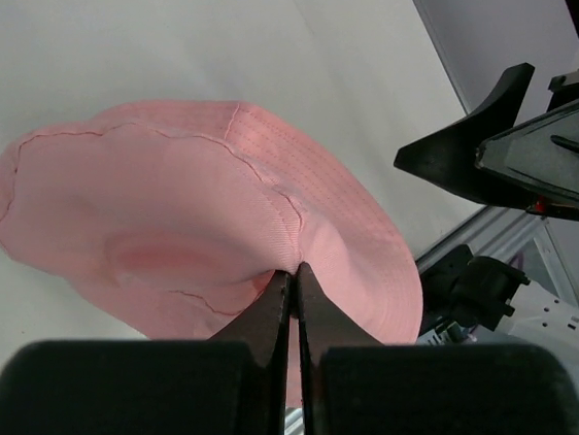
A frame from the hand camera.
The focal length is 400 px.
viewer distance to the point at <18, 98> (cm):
45
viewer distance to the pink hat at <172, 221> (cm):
16
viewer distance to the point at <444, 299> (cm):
57
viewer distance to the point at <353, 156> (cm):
61
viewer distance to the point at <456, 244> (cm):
65
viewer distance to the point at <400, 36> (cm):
67
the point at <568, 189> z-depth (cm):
19
